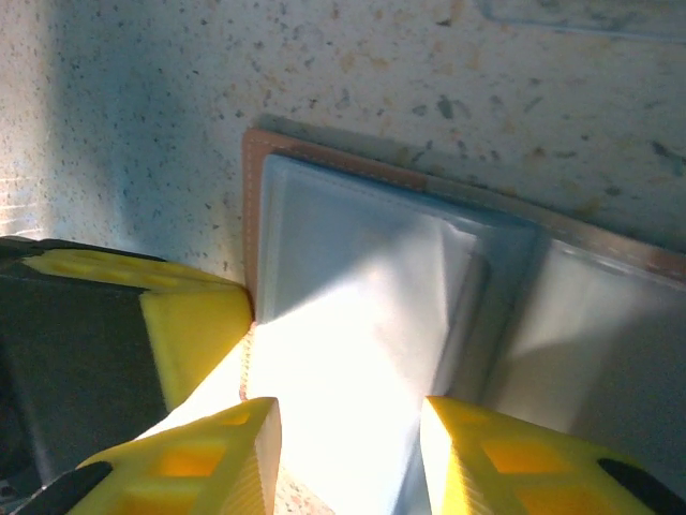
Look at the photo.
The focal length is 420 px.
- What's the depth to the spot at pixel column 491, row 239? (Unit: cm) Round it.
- about 8 centimetres
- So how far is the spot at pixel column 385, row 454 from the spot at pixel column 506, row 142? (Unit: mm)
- about 78 millimetres
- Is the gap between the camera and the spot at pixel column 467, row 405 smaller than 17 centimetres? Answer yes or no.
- yes
